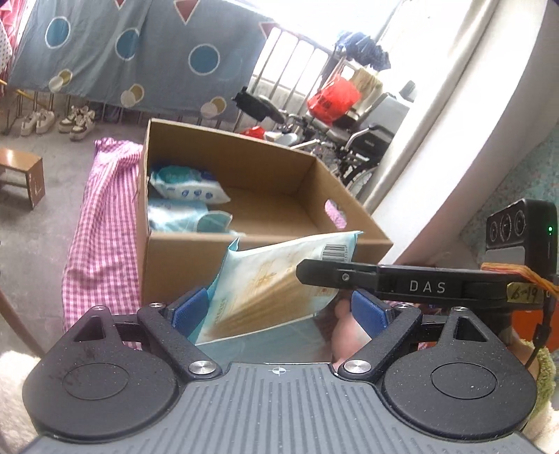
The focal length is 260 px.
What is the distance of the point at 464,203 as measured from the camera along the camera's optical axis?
1011 millimetres

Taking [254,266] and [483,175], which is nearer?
[254,266]

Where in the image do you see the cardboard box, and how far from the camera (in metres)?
(195, 258), 0.224 metres

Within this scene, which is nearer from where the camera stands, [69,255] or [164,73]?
[69,255]

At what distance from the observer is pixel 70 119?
1.093m

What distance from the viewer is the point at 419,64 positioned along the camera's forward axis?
1.475 m

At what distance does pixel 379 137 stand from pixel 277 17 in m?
1.092

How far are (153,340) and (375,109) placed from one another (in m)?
1.880

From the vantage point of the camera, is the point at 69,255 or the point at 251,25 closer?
the point at 69,255

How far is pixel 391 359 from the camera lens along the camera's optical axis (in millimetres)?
61

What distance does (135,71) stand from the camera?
1193 millimetres

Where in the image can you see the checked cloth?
[105, 223]

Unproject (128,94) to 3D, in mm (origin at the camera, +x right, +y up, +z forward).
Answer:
(-945, 844, 1279)

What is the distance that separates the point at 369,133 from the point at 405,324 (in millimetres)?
1358

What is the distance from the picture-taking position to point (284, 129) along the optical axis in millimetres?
1525

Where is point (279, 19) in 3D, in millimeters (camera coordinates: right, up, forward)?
(-2, 1392, 1322)

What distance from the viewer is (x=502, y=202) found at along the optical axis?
1.045 meters

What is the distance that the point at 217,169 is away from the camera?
0.472 m

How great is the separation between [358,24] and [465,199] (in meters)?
1.673
